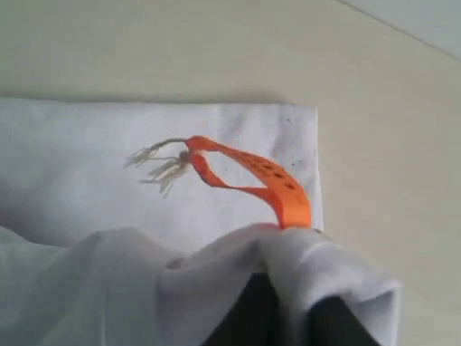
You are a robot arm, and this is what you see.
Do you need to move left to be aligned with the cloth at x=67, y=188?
yes
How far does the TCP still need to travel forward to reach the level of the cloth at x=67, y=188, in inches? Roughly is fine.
4
